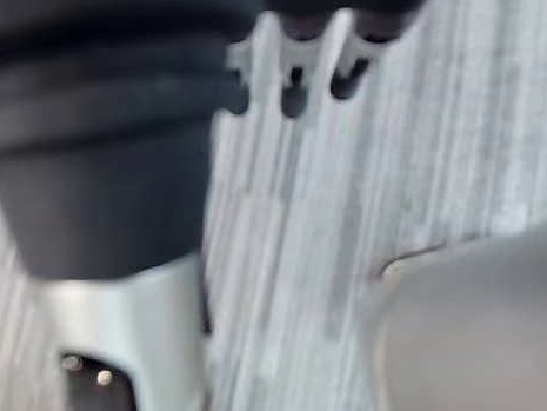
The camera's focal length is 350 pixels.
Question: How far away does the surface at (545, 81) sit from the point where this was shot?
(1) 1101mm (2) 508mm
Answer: (2) 508mm

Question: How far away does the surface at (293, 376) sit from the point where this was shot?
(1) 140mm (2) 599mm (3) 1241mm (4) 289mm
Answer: (2) 599mm

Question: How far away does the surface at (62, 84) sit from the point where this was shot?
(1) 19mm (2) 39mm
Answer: (2) 39mm

